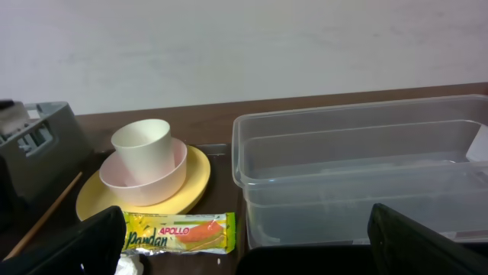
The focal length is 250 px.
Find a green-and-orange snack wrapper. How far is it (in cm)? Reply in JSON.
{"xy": [158, 233], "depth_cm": 26.9}
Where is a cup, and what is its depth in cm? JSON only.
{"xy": [138, 156], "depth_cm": 30.1}
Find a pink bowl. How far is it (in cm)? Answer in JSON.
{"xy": [142, 194], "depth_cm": 31.3}
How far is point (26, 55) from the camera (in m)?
0.57
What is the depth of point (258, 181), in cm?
21.1
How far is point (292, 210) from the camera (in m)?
0.23
